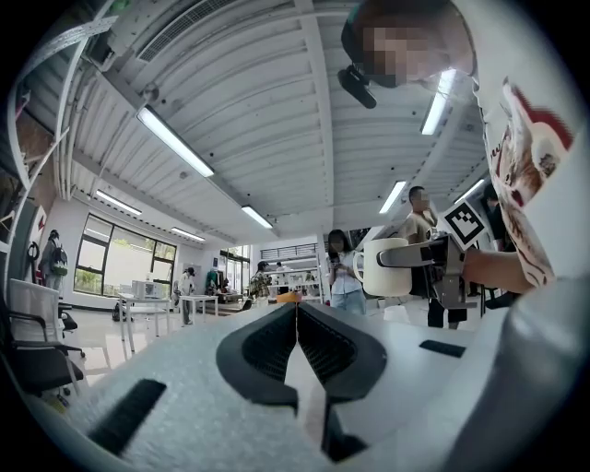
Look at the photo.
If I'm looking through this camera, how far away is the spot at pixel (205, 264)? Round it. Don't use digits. five hundred fifty-two centimetres
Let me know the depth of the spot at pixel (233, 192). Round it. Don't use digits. two hundred sixty-seven centimetres
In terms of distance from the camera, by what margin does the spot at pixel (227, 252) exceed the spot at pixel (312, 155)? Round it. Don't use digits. three hundred seventy-three centimetres
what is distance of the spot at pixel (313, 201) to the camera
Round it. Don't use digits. three hundred thirty-nine centimetres
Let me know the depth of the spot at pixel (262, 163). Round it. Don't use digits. two hundred fourteen centimetres
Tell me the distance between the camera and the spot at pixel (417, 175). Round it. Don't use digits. two hundred forty-two centimetres
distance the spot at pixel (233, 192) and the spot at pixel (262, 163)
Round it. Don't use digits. ninety-four centimetres
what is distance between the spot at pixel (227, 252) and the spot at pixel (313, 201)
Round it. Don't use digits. four hundred fifty-four centimetres
